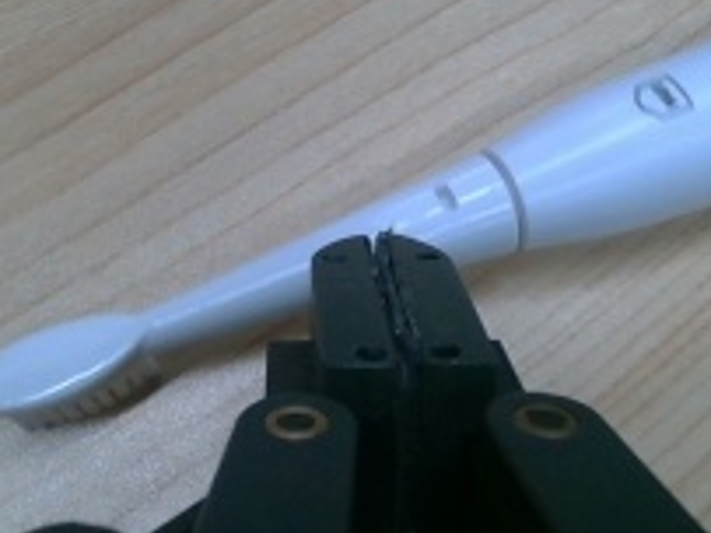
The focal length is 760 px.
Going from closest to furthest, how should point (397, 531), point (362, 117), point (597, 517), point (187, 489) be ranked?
point (597, 517) → point (397, 531) → point (187, 489) → point (362, 117)

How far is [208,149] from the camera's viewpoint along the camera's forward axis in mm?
131

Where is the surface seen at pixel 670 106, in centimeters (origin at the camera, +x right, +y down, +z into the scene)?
(4.8, -2.5, 12.0)

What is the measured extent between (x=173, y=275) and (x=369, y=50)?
0.179 feet

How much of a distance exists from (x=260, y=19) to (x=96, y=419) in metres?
0.077

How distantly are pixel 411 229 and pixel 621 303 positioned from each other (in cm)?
4.7

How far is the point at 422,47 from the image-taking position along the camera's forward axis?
0.140 m

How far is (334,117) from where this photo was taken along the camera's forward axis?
13.5 cm

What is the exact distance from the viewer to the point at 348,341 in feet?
0.266

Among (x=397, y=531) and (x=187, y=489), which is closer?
(x=397, y=531)

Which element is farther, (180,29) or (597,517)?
(180,29)

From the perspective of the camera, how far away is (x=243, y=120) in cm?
13.3

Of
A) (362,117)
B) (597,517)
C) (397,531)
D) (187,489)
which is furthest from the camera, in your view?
(362,117)

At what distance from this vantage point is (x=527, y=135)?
0.123 m

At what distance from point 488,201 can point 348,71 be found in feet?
0.125

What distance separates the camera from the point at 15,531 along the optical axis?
11.0 centimetres

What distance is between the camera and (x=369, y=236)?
10.0 centimetres

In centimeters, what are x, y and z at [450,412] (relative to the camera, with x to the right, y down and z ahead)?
(0.9, 1.5, 7.9)

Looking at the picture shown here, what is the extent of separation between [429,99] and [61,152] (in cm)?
6.6

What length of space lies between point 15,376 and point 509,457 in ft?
0.252

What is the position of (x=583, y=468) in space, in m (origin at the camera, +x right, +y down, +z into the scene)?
(0.019, 0.017, 0.067)

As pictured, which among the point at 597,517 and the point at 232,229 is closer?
the point at 597,517

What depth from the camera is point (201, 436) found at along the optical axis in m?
0.116
